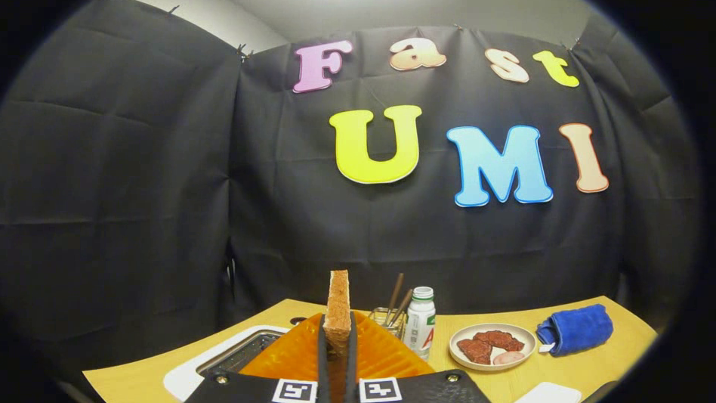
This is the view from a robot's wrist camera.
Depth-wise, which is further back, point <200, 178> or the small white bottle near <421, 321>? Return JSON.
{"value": "point <200, 178>"}

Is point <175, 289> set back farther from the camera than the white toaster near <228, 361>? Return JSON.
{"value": true}

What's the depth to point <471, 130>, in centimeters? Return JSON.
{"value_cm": 71.8}

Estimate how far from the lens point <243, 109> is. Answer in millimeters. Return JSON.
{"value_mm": 872}

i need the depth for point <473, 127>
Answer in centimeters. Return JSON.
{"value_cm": 71.6}

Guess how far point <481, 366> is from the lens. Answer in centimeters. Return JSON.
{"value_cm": 31.1}

